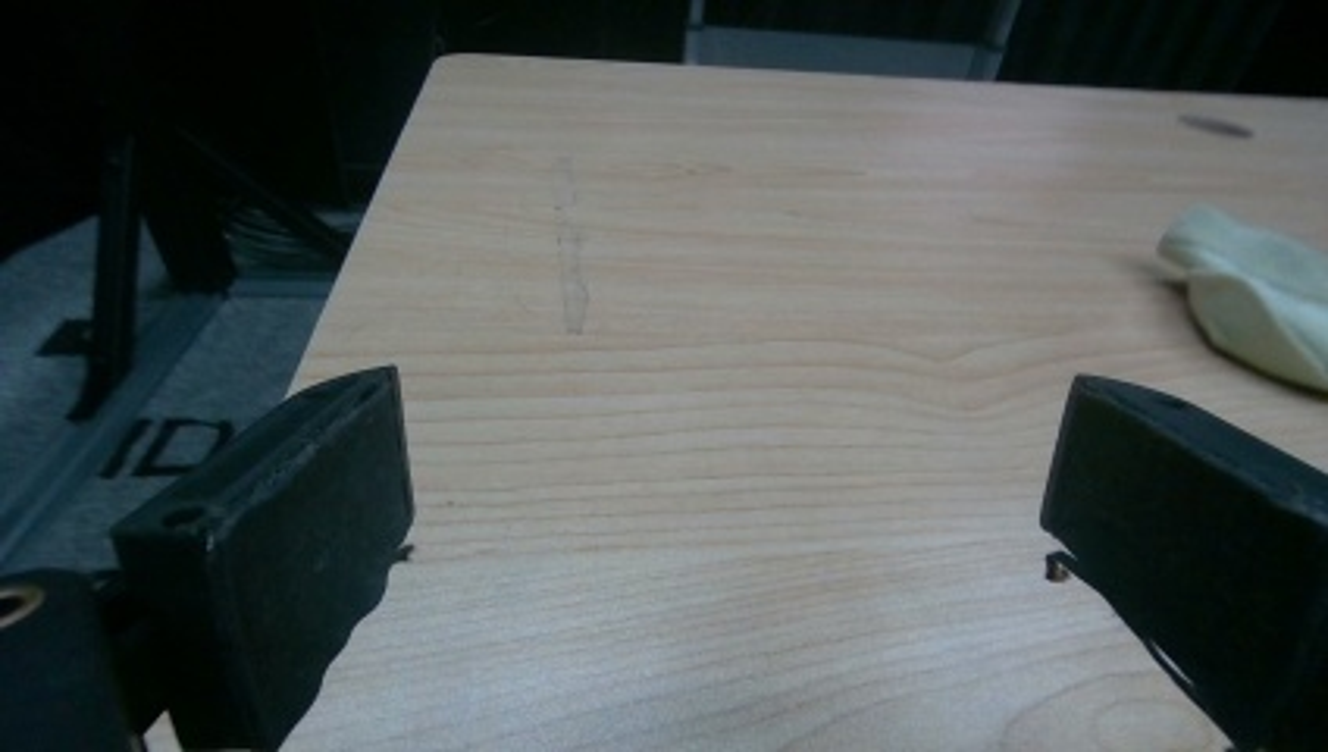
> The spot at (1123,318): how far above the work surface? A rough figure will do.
Around 0 cm
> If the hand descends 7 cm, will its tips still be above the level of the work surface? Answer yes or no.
No
